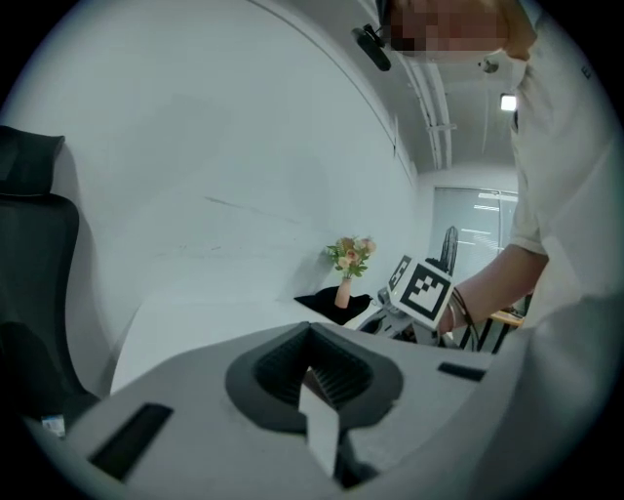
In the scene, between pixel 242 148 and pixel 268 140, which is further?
pixel 268 140

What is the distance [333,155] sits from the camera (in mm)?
639

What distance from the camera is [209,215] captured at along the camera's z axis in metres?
0.346

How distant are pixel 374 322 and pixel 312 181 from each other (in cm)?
54.8

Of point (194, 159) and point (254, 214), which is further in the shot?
point (254, 214)

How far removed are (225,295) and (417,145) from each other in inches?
137.54

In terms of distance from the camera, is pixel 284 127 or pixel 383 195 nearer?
pixel 284 127

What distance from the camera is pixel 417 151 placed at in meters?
2.070

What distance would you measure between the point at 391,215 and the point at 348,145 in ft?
2.694

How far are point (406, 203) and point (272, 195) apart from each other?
5.764 ft

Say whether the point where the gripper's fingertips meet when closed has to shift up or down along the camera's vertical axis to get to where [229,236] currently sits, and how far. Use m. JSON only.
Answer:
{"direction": "up", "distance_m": 0.092}

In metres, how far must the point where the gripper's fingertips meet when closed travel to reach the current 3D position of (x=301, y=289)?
0.533

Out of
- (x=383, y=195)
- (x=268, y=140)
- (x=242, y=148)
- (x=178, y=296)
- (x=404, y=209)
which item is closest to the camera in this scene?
(x=178, y=296)

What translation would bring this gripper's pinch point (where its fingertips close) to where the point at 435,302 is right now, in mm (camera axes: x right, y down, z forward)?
(136, 8, 28)

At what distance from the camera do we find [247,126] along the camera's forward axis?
0.356m

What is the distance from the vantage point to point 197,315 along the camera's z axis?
30.7 centimetres

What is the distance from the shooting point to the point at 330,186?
64.8cm

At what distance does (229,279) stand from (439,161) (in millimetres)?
3012

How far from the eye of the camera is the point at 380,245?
1173 mm

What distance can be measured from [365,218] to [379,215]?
0.250 m

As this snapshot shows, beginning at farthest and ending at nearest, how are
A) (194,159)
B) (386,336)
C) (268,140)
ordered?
(268,140) → (194,159) → (386,336)

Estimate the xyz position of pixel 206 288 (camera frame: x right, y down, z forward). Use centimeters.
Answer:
(-31.0, 11.3, 36.8)

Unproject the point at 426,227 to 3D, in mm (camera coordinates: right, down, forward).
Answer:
(1821, -365, 1996)

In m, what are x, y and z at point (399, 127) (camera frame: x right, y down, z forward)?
(1.061, -1.500, 1.335)

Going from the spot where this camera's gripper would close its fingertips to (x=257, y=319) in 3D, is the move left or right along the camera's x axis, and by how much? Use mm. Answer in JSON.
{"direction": "left", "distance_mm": 164}

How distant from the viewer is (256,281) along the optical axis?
1.568 feet

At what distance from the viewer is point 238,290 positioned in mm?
437
